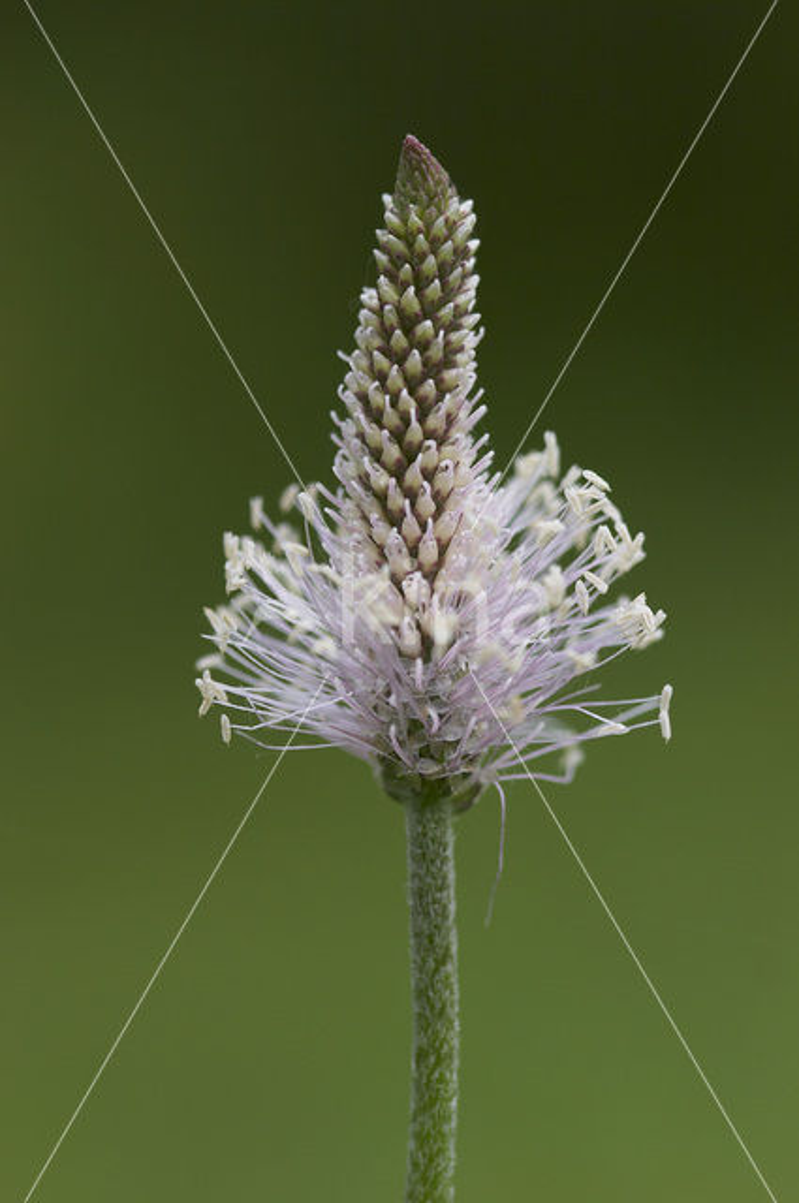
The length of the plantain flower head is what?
Approx. 1.6in.
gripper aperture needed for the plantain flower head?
Approx. 1.0in.
